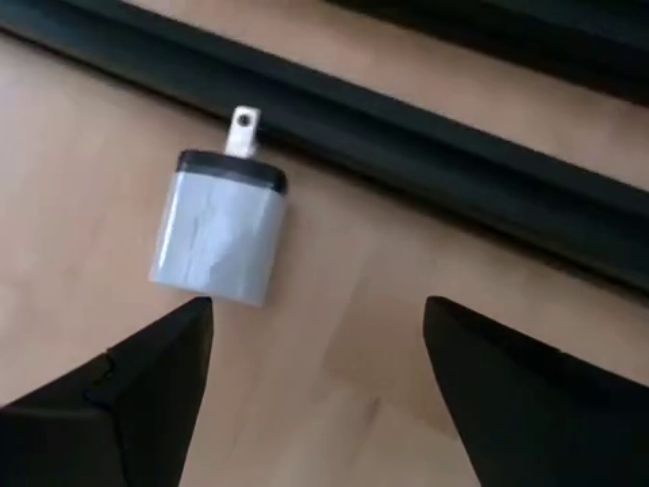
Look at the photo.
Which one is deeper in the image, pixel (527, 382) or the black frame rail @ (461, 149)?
black frame rail @ (461, 149)
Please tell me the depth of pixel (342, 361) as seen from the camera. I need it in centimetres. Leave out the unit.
12
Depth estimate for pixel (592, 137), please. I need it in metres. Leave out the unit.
0.13
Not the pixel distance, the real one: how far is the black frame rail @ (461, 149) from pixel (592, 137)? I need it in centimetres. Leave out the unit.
4
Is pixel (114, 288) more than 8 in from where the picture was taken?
No
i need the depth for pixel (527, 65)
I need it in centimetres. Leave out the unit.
13
